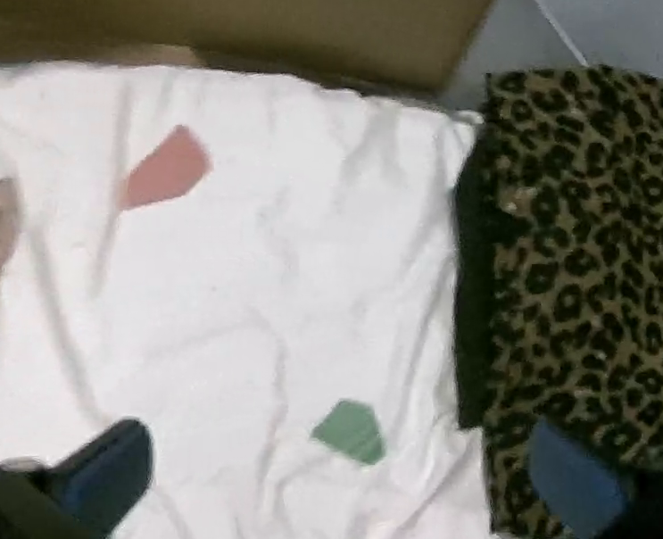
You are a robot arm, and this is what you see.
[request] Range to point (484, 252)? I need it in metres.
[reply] 0.480 m.
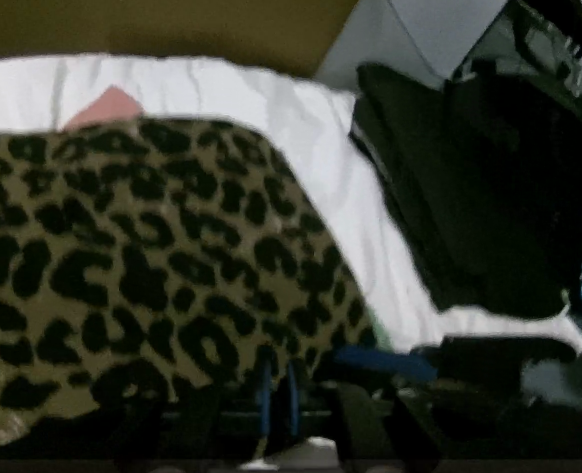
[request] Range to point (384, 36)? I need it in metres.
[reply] 0.390 m.
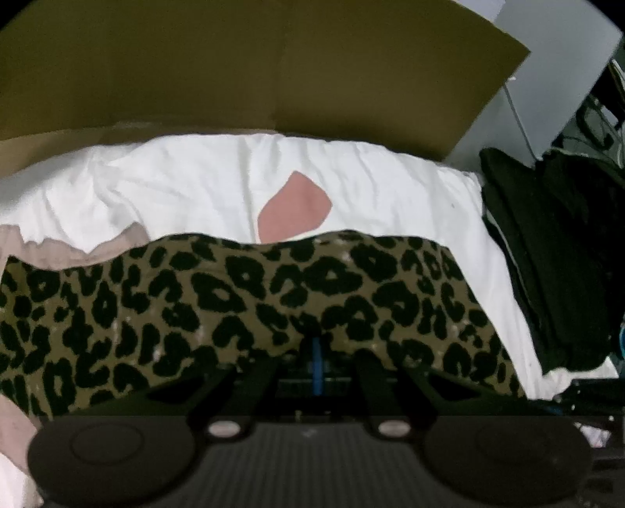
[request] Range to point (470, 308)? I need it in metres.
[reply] 0.200 m.
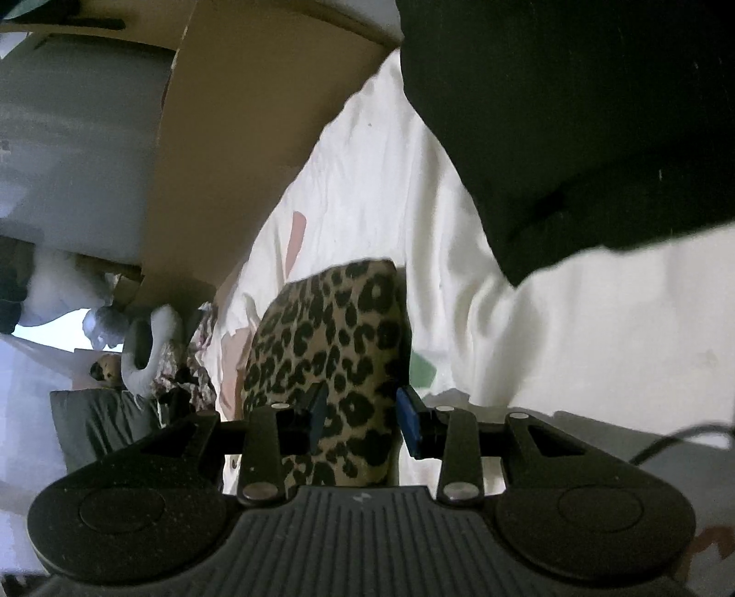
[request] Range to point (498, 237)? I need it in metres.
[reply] 0.154 m.
